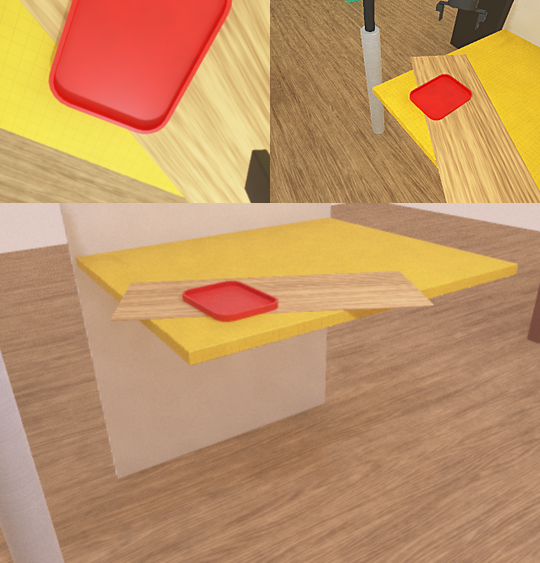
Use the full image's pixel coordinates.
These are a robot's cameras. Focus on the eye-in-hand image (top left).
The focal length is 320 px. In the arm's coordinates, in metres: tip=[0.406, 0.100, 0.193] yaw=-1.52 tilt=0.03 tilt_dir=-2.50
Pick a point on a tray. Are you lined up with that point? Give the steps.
Tray: pixel (138, 36)
Going straight down, the gripper lands at: (129, 18)
Offset right in the image: about 0.008 m
Offset up in the image: about -0.018 m
Image right, in the arm's axes = (cos(yaw), sin(yaw)) = (cos(-1.52), sin(-1.52)) = (0.051, -0.999)
Image up, in the arm's axes = (-sin(yaw), cos(yaw)) = (0.999, 0.051)
Move = offset right * image right + offset up * image up = 0.008 * (0.051, -0.999) + (-0.018) * (0.999, 0.051) = (-0.018, -0.009) m
New position = tip + move = (0.406, 0.100) + (-0.018, -0.009) = (0.388, 0.091) m
Length of the move = sqrt((-0.018)^2 + (-0.009)^2) = 0.02012 m
Lined up (within 0.02 m)? 0.02012 >= 0.02, so no
